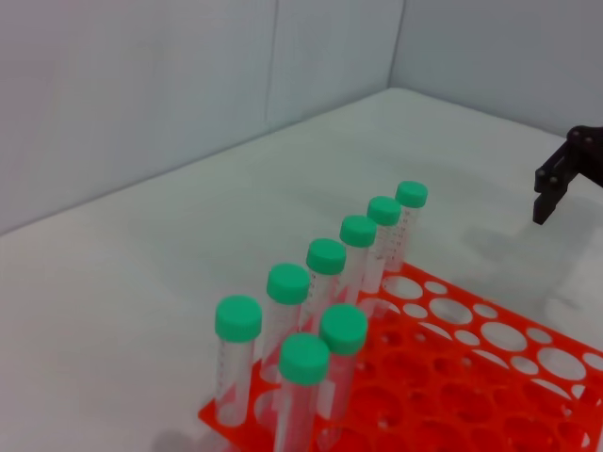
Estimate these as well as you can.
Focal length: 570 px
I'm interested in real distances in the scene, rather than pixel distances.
The straight-line distance between point 109,304 and point 496,203 is 45 cm.
The camera's distance to point 545,68 comes out to 89 cm.
Straight-line distance, point 16,35 to point 29,60: 2 cm.
Point 496,203 is at a depth of 67 cm.
The segment joining point 435,330 and point 158,101 has a length of 36 cm.
Seen from the camera, of point 158,101 and point 16,35 the further one is point 158,101.
